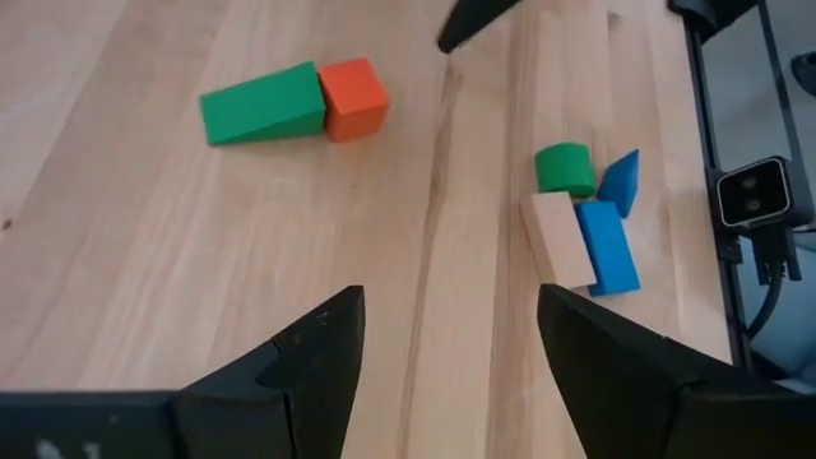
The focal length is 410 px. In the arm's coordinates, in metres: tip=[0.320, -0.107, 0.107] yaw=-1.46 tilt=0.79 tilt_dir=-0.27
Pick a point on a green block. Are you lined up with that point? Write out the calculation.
Green block: at (270, 107)
Going straight down, the gripper lands at: (355, 347)
Error right in the picture ≈ -0.055 m
Error up in the picture ≈ 0.117 m
Picture right, in the arm's axes = (cos(yaw), sin(yaw)) = (cos(-1.46), sin(-1.46)) = (0.111, -0.994)
Picture up, in the arm's axes = (-sin(yaw), cos(yaw)) = (0.994, 0.111)
Move = error right · picture right + error up · picture up = -0.055 · (0.111, -0.994) + 0.117 · (0.994, 0.111) = (0.110, 0.068) m
New position = tip + move = (0.320, -0.107) + (0.110, 0.068) = (0.430, -0.039) m
Length of the move = √(0.110² + 0.068²) = 0.129 m
Lined up (within 0.02 m)? 0.129 ≥ 0.02, so no
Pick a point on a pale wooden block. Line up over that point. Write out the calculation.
Pale wooden block: at (551, 221)
Going straight down, the gripper lands at: (355, 347)
Error right in the picture ≈ 0.113 m
Error up in the picture ≈ 0.076 m
Picture right, in the arm's axes = (cos(yaw), sin(yaw)) = (cos(-1.46), sin(-1.46)) = (0.111, -0.994)
Picture up, in the arm's axes = (-sin(yaw), cos(yaw)) = (0.994, 0.111)
Move = error right · picture right + error up · picture up = 0.113 · (0.111, -0.994) + 0.076 · (0.994, 0.111) = (0.088, -0.104) m
New position = tip + move = (0.320, -0.107) + (0.088, -0.104) = (0.408, -0.211) m
Length of the move = √(0.088² + (-0.104)²) = 0.136 m
Already lined up (within 0.02 m)? 0.136 ≥ 0.02, so no
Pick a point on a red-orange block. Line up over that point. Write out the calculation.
Red-orange block: at (355, 96)
Going straight down, the gripper lands at: (355, 347)
Error right in the picture ≈ -0.014 m
Error up in the picture ≈ 0.125 m
Picture right, in the arm's axes = (cos(yaw), sin(yaw)) = (cos(-1.46), sin(-1.46)) = (0.111, -0.994)
Picture up, in the arm's axes = (-sin(yaw), cos(yaw)) = (0.994, 0.111)
Move = error right · picture right + error up · picture up = -0.014 · (0.111, -0.994) + 0.125 · (0.994, 0.111) = (0.123, 0.028) m
New position = tip + move = (0.320, -0.107) + (0.123, 0.028) = (0.443, -0.079) m
Length of the move = √(0.123² + 0.028²) = 0.126 m
Already lined up (within 0.02 m)? 0.126 ≥ 0.02, so no
